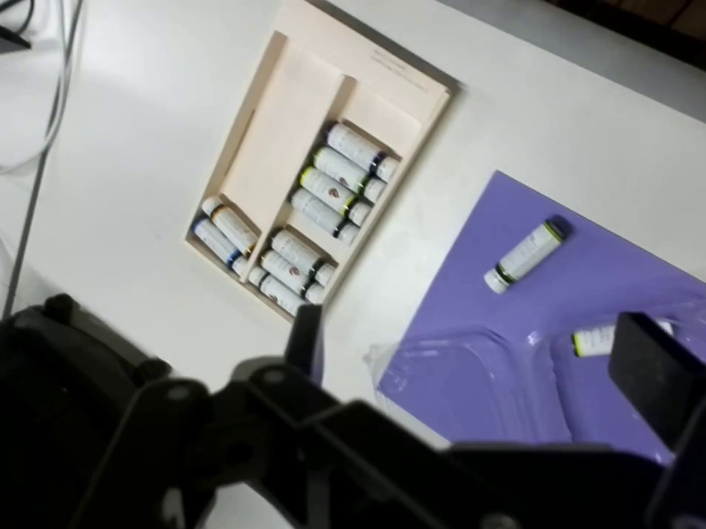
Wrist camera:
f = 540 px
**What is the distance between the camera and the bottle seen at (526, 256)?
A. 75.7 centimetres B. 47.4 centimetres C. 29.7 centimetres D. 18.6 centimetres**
B.

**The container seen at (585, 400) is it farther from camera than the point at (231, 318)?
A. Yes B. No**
B.

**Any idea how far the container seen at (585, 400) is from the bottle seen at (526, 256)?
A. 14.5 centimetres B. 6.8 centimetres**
A.

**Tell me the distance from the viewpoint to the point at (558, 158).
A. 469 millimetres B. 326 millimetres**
A.

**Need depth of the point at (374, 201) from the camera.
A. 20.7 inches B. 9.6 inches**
A.

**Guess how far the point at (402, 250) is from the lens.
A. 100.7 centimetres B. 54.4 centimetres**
B.

